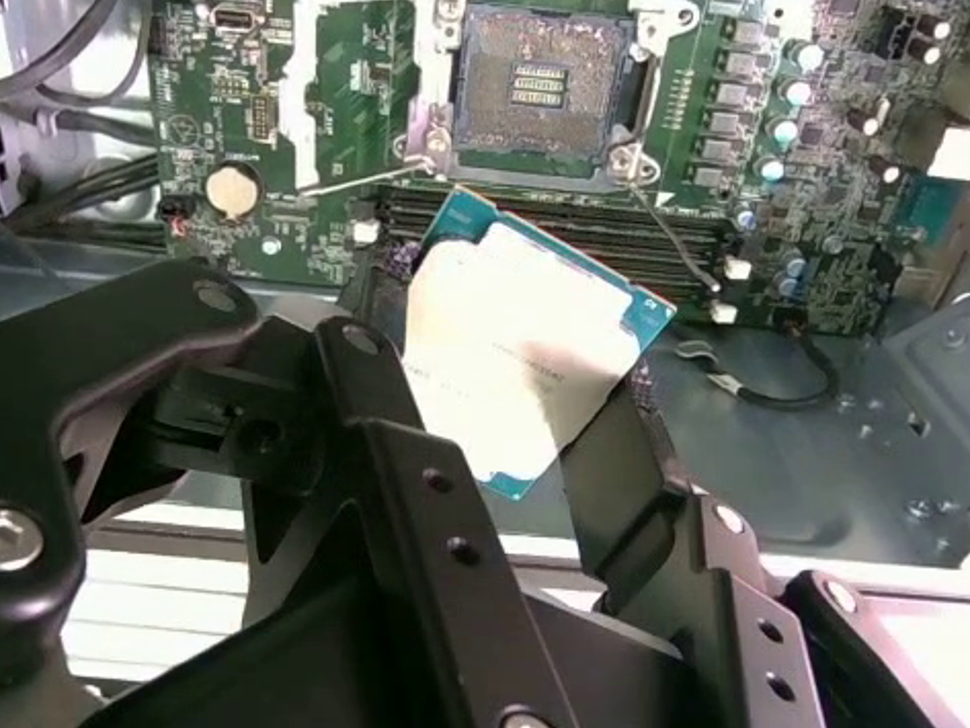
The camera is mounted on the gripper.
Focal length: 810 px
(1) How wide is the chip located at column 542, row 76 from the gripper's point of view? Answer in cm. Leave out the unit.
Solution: 5.7
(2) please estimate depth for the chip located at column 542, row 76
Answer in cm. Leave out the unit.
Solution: 29.1
